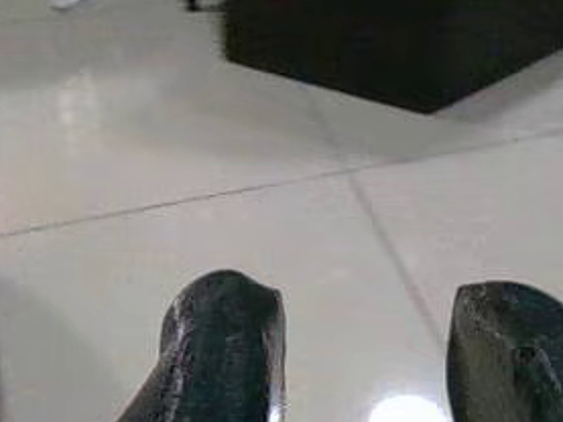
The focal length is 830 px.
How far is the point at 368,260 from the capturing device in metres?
1.052

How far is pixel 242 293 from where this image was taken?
85 mm

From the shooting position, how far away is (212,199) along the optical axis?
1.127 metres

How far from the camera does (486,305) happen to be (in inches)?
3.48

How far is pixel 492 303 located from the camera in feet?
0.287

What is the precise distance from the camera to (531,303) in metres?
0.084

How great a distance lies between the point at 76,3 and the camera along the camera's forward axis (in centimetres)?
146.7
